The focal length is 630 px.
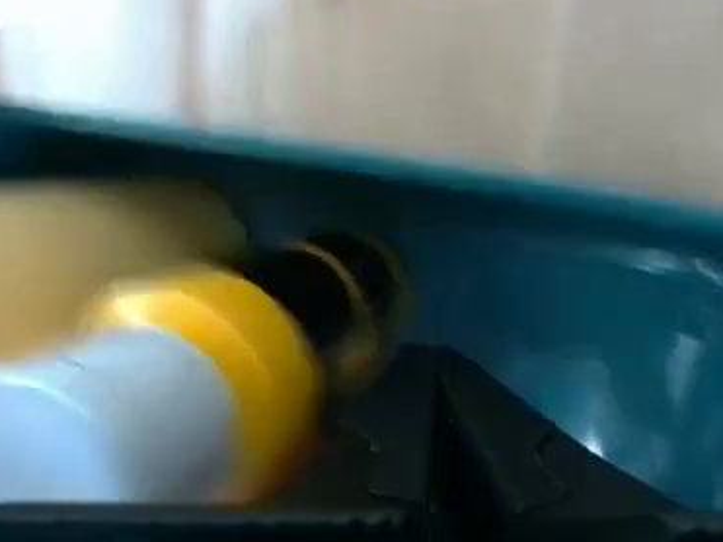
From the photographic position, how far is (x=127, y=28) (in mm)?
163

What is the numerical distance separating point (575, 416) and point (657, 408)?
1.7 centimetres

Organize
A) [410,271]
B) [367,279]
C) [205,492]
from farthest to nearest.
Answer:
[410,271] → [367,279] → [205,492]

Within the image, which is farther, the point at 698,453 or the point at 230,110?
the point at 230,110

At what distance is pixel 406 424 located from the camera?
7.5 cm

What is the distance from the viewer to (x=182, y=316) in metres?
0.074

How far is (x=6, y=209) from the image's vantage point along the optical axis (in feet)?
0.316

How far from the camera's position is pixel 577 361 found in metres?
0.137

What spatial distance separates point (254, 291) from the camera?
0.083 meters

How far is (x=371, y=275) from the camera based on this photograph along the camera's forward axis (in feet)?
0.423

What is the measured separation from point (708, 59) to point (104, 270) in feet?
0.392

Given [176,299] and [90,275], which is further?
[90,275]

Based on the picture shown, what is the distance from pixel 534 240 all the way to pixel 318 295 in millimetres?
55

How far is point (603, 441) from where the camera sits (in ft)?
0.455

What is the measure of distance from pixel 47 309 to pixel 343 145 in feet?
0.262

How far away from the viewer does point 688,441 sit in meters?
0.132

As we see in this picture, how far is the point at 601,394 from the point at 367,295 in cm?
5.8

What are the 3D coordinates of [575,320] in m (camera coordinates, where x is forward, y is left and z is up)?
(0.136, -0.047, -0.011)

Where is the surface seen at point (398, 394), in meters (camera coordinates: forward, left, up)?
(0.084, -0.005, -0.016)

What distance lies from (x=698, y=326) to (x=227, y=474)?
102 millimetres

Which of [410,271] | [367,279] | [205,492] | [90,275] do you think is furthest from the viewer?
[410,271]

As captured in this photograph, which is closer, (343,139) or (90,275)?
(90,275)

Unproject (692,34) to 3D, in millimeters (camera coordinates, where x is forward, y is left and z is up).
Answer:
(122, -65, 47)
